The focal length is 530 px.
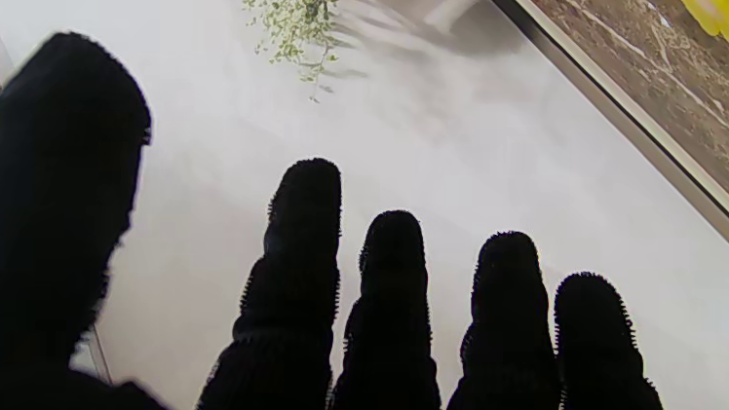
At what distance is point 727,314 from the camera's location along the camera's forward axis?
49.7 cm

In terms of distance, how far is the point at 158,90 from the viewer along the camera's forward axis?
0.750m

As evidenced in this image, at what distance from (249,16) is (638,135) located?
521mm

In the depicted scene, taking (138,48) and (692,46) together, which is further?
(138,48)

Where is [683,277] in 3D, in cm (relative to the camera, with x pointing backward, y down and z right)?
(-51.5, 6.7, 30.0)

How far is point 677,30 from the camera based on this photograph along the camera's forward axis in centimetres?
32.6

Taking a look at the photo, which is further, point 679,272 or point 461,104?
point 461,104

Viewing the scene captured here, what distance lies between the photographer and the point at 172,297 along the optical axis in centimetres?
67.4

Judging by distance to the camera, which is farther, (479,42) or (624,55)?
(479,42)

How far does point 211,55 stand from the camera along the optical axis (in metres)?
0.737

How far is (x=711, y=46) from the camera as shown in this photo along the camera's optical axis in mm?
308

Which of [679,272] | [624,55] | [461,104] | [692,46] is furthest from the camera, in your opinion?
[461,104]

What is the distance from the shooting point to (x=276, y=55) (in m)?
0.710

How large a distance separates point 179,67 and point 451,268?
0.475 m

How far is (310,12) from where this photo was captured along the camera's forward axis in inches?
27.93

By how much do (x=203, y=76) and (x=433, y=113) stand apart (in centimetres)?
33.4

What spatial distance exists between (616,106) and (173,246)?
53.9 centimetres

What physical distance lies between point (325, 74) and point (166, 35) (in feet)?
0.883

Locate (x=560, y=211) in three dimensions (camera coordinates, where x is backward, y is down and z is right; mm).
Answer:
(-564, 6, 204)

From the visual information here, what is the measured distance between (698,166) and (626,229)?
4.67 inches

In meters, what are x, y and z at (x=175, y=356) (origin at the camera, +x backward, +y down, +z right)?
(-0.656, 0.183, -0.229)

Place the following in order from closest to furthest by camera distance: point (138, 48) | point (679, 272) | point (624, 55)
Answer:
1. point (624, 55)
2. point (679, 272)
3. point (138, 48)

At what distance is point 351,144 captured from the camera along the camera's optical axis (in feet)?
2.151
